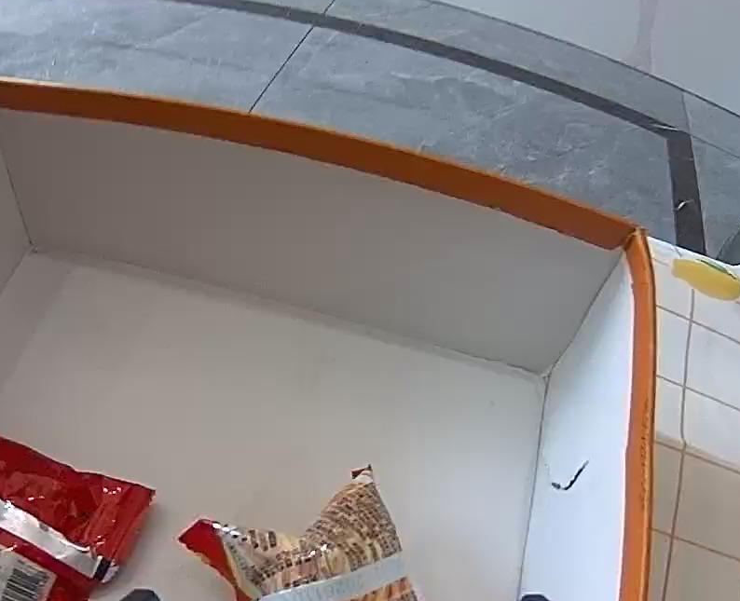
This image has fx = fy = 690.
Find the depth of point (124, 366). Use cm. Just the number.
31.5
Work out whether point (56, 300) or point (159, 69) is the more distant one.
point (159, 69)
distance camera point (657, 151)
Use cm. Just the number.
126.1
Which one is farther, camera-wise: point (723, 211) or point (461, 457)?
point (723, 211)
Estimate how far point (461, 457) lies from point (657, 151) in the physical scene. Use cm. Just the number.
114.1
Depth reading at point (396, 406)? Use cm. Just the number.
32.4
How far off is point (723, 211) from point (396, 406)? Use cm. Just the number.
110.5
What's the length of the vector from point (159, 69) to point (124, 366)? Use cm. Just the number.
102.5
